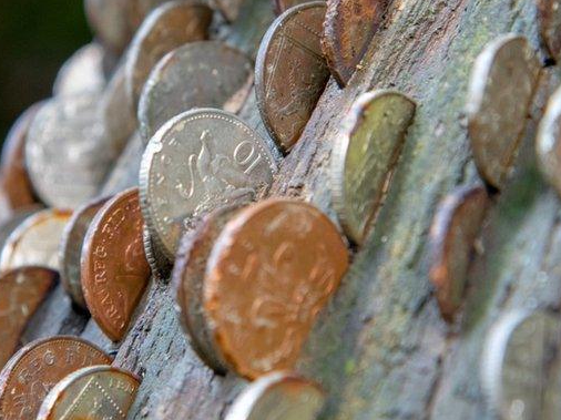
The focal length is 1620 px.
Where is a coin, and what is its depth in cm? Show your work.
Position in the image: (271, 283)
Opposite edges: (235, 371), (302, 201)
Apparent size = sqrt((302 - 235)^2 + (371 - 201)^2) = 183 px
Physical size ≈ 2.5 cm
Depth = focal length * physical size / apparent size = 1620 * 2.5 / 183 = 22.1 cm
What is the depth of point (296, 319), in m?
0.224
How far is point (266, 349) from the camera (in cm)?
22.2
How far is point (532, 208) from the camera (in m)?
0.220
